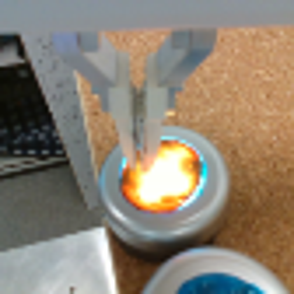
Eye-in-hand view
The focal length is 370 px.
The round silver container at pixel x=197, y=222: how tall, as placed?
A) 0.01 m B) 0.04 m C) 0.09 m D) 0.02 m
B
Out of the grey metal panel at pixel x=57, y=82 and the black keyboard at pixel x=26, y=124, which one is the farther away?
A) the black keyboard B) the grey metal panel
A
